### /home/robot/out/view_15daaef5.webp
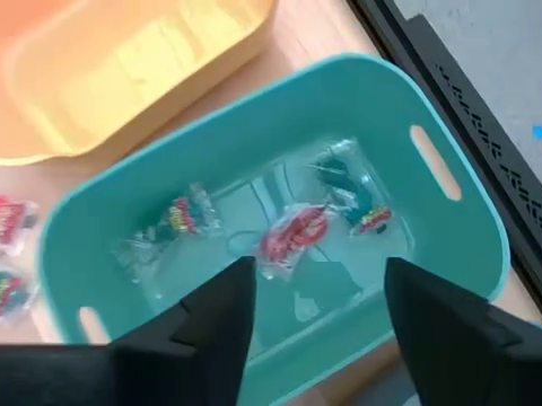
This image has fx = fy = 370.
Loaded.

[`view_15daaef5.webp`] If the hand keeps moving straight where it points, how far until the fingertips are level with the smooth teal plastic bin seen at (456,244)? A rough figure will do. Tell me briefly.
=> 8cm.
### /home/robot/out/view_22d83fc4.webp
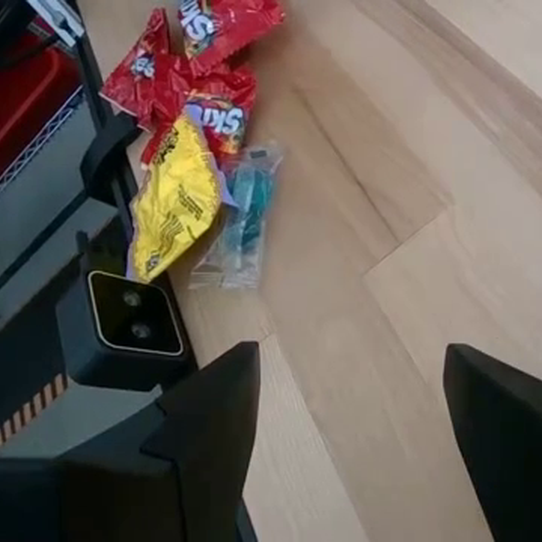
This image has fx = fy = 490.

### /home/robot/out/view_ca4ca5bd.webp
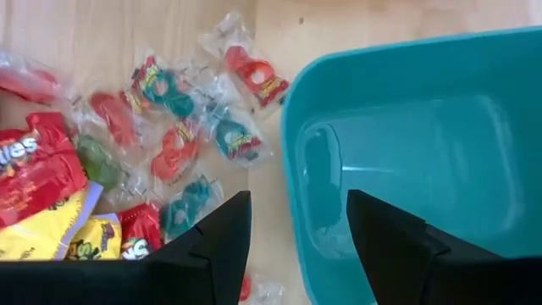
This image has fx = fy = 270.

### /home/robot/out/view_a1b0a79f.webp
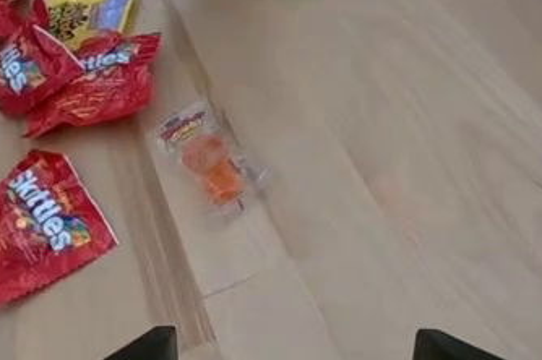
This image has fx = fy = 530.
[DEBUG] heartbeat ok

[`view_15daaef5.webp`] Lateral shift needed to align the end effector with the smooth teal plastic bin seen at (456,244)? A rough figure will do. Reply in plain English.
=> Roughly 8cm to the right for the smooth teal plastic bin seen at (456,244).
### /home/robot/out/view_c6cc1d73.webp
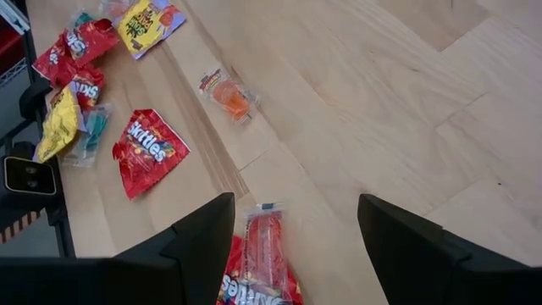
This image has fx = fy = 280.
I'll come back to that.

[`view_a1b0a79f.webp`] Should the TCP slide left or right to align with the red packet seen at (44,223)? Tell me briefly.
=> Should be left.
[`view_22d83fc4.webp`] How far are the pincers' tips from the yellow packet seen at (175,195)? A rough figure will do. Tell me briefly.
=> 16cm in a straight line.
